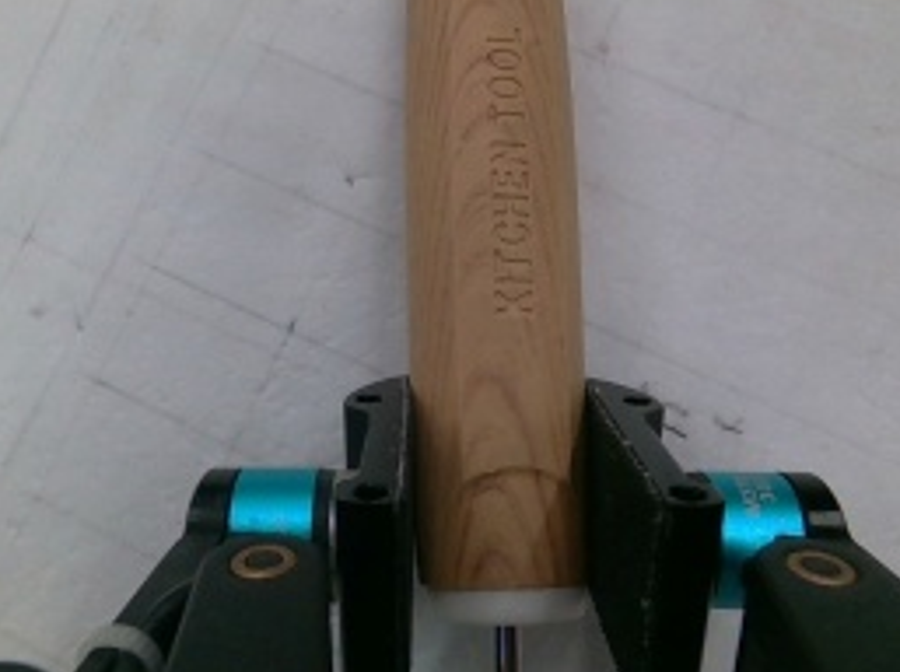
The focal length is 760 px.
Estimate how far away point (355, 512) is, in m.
0.071
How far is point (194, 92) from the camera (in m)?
0.120
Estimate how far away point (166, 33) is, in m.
0.121
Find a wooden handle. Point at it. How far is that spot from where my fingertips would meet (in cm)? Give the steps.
Where the fingertips would meet: at (489, 456), depth: about 11.4 cm
Wooden handle: at (492, 187), depth: about 8.8 cm
Ahead = object depth - fingertip depth = 8.8 - 11.4 = -2.6 cm
Right of the fingertips: about -0.2 cm
Down from the fingertips: about -3.3 cm
Distance = sqrt(ahead^2 + right^2 + down^2) = sqrt((-2.6)^2 + (-0.2)^2 + (-3.3)^2) = 4.2 cm
